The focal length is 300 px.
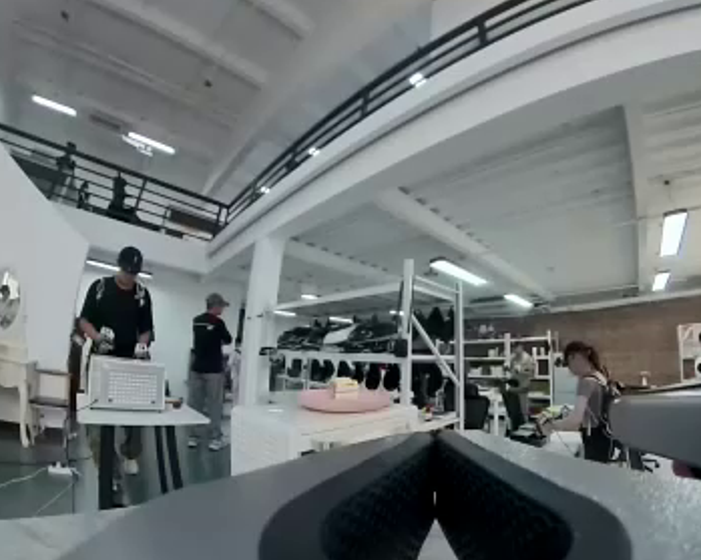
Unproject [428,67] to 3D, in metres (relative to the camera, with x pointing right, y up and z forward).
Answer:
(0.580, 1.847, 2.236)

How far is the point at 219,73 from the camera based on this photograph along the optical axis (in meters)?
5.024

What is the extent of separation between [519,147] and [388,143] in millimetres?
937

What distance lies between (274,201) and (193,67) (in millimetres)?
4109

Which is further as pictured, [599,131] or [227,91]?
[227,91]

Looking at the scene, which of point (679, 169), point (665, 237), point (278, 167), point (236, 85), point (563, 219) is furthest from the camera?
point (236, 85)

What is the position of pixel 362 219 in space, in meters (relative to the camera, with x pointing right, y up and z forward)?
(0.119, 0.660, 3.321)

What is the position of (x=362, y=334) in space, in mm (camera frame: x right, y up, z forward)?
(75, -369, 2068)

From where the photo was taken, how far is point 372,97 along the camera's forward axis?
8.773 ft

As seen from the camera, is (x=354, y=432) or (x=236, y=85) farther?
(x=236, y=85)

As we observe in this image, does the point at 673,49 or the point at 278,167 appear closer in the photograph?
the point at 673,49

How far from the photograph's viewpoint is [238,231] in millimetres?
4083

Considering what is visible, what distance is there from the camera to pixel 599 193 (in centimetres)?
207.2

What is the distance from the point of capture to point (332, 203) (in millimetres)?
2501

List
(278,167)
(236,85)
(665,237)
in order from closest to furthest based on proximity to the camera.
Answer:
(665,237)
(278,167)
(236,85)

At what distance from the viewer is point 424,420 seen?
5.898 feet

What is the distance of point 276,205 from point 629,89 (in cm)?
314.7

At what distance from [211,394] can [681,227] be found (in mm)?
5048

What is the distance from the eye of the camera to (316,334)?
2574 mm

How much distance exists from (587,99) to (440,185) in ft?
4.878

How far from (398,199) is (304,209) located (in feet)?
2.753

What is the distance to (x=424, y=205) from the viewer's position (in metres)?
2.844

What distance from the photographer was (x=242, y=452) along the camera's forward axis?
2.159 feet
